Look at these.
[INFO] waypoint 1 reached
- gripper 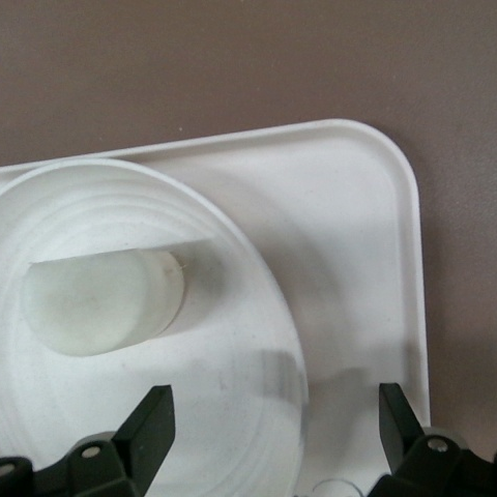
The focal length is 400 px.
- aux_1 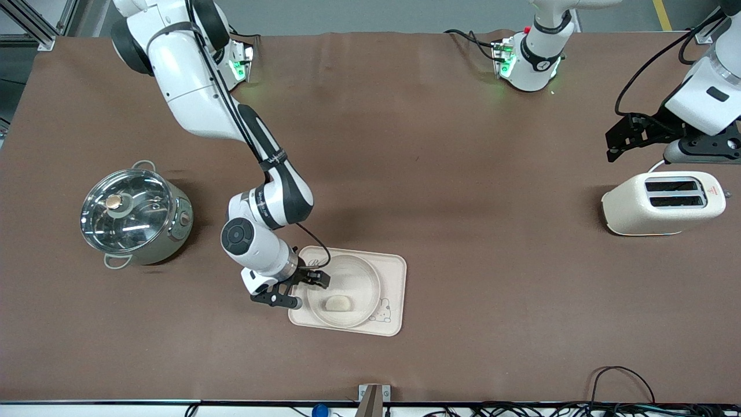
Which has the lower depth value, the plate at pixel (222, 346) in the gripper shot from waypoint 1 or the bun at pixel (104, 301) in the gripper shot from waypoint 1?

The bun.

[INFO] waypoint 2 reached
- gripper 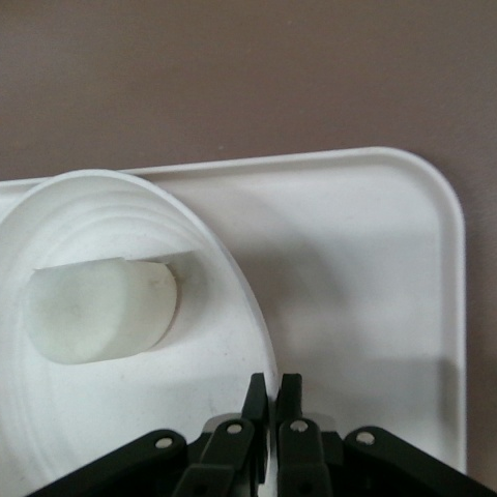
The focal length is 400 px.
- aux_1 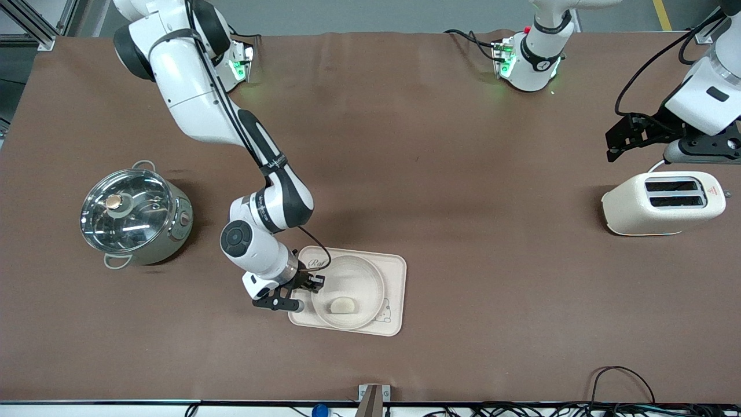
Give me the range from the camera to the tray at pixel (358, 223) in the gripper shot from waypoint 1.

17.1 centimeters.

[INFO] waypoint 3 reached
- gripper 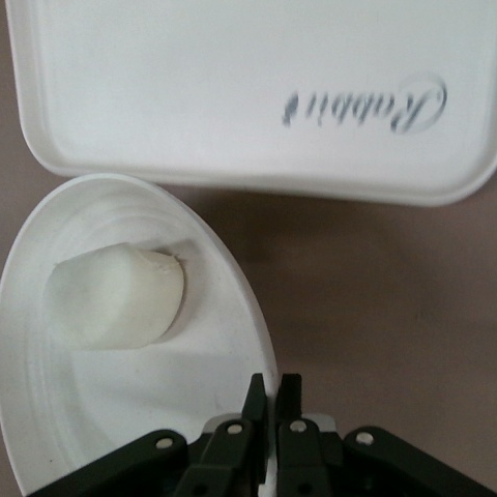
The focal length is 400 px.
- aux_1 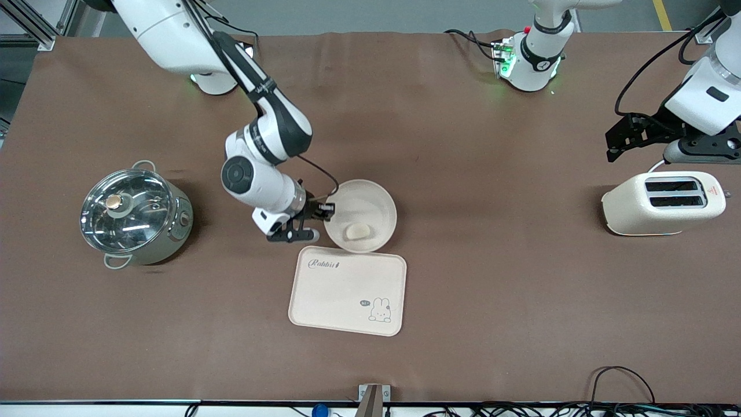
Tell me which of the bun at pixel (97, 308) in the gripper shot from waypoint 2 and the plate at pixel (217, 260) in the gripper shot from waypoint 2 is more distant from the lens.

The plate.

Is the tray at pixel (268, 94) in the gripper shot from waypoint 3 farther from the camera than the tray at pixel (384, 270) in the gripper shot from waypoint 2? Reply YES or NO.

YES.

